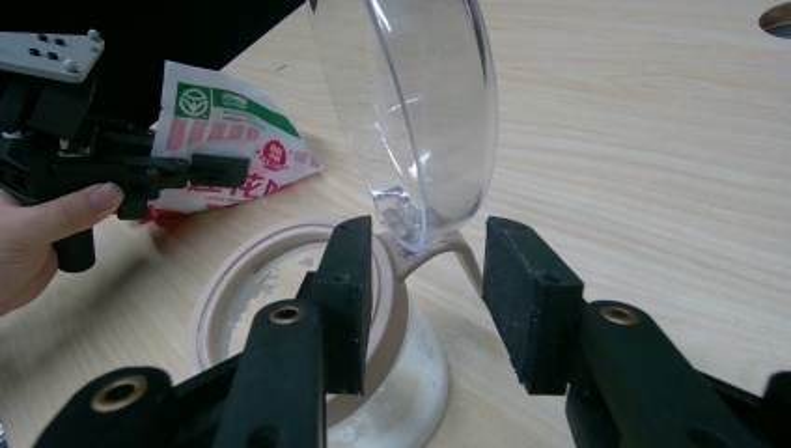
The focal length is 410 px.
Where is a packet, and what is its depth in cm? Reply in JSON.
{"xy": [234, 127], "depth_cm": 28.9}
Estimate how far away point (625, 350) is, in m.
0.060
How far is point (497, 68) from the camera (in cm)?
34.3
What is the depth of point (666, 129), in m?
0.250
